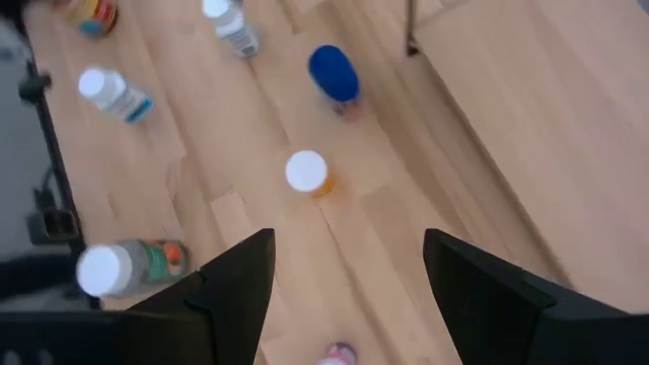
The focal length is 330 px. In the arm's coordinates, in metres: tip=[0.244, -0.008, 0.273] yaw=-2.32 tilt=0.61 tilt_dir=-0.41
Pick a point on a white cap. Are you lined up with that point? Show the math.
White cap: pixel (104, 265)
Spot straight below the gripper: (384, 250)
Offset right in the image ≈ -0.271 m
Offset up in the image ≈ -0.017 m
Image right, in the arm's axes = (cos(yaw), sin(yaw)) = (cos(-2.32), sin(-2.32)) = (-0.681, -0.732)
Image up, in the arm's axes = (-sin(yaw), cos(yaw)) = (0.732, -0.681)
Move = offset right × image right + offset up × image up = -0.271 × (-0.681, -0.732) + (-0.017) × (0.732, -0.681) = (0.172, 0.210) m
Goal = tip + move = (0.244, -0.008) + (0.172, 0.210) = (0.416, 0.202) m
Length of the move = √(0.172² + 0.210²) = 0.271 m
Lined up (within 0.02 m)? 0.271 ≥ 0.02, so no
